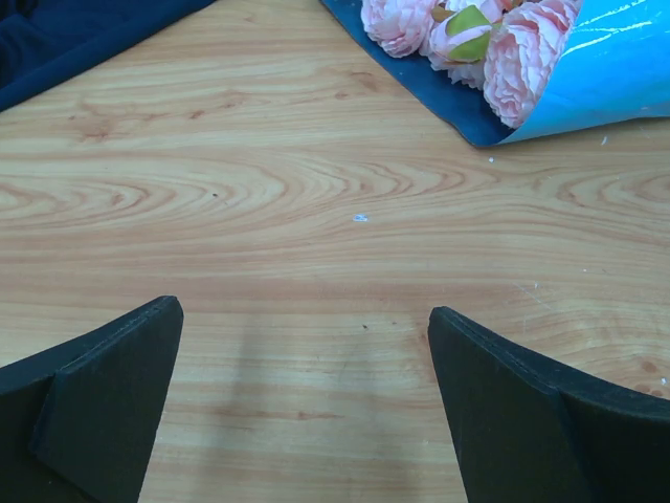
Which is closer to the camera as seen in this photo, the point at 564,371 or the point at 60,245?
the point at 564,371

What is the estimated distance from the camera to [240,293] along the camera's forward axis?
0.232m

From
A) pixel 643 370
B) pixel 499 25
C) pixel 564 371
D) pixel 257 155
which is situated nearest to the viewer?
pixel 564 371

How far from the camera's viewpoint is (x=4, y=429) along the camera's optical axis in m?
0.063

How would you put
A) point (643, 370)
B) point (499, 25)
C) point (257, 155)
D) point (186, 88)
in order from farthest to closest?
point (186, 88) → point (257, 155) → point (499, 25) → point (643, 370)

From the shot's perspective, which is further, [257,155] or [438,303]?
[257,155]

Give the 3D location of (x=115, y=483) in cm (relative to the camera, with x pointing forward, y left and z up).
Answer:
(10.2, 5.2, -5.5)

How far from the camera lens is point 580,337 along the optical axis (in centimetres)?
21.3

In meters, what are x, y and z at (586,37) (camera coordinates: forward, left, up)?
(0.217, -0.116, 0.099)

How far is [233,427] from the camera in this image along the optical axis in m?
0.201

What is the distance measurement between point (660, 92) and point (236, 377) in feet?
0.822

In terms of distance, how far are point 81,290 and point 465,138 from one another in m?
0.236

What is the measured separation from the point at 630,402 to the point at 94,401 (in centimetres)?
10.0

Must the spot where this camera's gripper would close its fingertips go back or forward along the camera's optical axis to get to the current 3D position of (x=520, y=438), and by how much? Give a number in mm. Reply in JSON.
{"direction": "back", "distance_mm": 58}

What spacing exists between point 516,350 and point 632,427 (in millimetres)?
45

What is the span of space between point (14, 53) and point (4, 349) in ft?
0.733

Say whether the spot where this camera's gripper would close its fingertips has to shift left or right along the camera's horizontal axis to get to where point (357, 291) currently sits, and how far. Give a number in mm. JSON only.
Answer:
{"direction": "right", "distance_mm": 23}

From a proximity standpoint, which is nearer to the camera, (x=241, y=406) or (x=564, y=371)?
(x=564, y=371)

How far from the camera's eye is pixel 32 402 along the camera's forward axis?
2.75 inches

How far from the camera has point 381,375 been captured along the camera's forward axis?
209 millimetres

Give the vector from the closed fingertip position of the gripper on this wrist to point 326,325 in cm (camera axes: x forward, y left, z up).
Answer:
(7.3, -0.8, -1.6)

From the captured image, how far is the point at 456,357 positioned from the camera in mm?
127

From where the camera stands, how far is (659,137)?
26.5 centimetres

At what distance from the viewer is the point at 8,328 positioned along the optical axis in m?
0.229

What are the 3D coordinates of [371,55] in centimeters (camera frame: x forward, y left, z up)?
(31.1, -2.4, 13.4)

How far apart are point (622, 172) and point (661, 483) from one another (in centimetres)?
23.9

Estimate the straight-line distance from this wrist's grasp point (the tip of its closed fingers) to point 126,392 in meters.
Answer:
0.059
